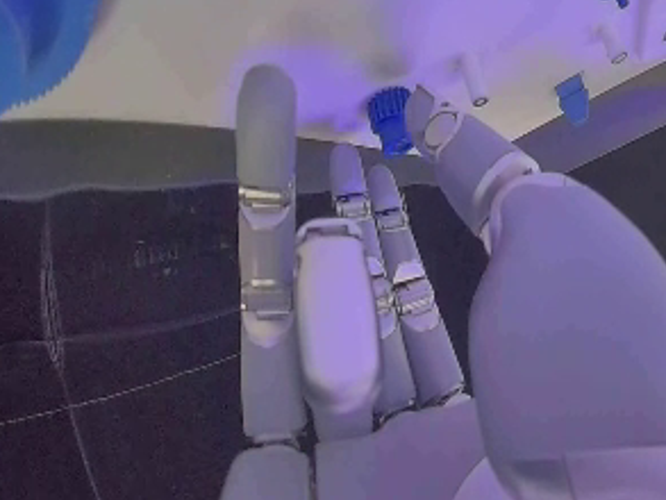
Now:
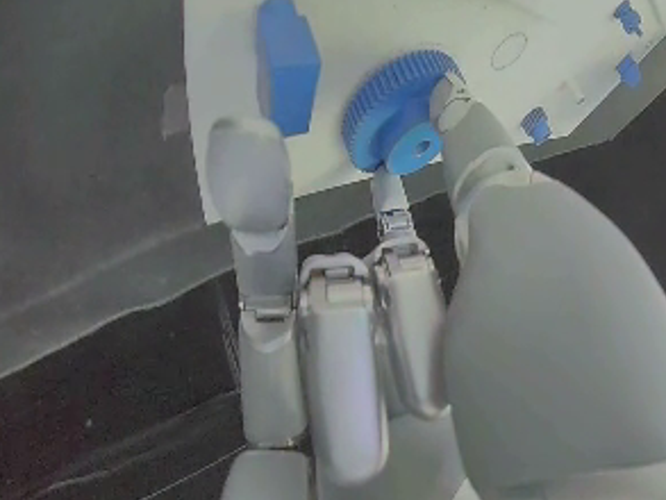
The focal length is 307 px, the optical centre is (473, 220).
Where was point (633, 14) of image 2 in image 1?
out of view
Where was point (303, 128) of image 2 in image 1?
moved
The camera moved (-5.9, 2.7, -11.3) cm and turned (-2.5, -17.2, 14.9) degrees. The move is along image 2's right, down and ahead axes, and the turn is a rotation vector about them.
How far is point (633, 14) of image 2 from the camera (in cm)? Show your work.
Match in image 1: out of view, so can't triangulate
Estimated depth ~ 17.7 cm
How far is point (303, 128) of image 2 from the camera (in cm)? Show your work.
Match in image 1: it moved, so can't triangulate
Estimated depth ~ 7.5 cm
